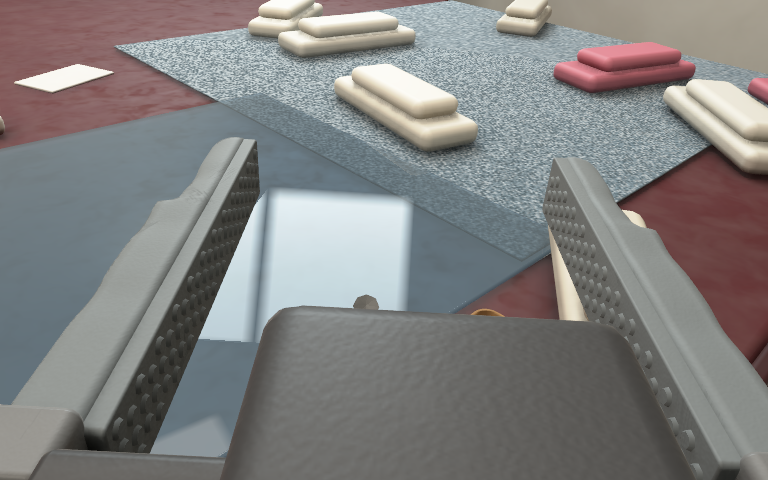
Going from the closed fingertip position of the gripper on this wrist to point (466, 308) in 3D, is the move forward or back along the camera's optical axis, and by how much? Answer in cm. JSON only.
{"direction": "forward", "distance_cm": 33.3}

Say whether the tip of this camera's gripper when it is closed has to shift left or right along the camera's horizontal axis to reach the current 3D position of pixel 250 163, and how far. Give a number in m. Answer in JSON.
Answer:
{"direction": "left", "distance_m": 0.040}

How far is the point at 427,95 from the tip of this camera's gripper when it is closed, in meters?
0.635

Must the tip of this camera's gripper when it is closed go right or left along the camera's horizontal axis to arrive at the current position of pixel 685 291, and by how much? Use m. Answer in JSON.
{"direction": "right", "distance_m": 0.051}

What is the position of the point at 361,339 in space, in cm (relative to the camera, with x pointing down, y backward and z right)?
(0.8, -4.7, -0.2)

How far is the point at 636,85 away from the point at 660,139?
241 mm

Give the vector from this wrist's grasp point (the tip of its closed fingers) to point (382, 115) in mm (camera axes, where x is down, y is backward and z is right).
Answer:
(-150, -641, -7)

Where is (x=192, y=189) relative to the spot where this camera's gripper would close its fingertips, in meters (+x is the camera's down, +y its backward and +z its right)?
(0.007, 0.033, -0.049)

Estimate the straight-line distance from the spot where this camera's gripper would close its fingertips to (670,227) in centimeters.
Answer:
56.0

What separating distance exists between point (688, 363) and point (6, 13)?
1.540 m

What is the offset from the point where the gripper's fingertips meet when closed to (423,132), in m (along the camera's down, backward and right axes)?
(-0.115, -0.575, 0.044)

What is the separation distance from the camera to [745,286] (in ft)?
1.810

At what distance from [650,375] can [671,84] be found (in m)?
1.131

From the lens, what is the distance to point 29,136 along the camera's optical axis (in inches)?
29.32

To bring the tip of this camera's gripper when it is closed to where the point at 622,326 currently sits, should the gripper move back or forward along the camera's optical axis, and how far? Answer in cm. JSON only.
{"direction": "back", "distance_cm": 5.6}

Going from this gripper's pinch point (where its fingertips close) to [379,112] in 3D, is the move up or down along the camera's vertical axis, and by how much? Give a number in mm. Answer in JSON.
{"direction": "up", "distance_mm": 156}

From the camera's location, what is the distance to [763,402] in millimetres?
88

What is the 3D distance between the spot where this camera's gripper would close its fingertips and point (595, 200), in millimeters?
52

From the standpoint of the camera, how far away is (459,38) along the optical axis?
1288 millimetres

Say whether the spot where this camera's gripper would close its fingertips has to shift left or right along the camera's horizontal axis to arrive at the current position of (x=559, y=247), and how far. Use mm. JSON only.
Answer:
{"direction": "right", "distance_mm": 40}
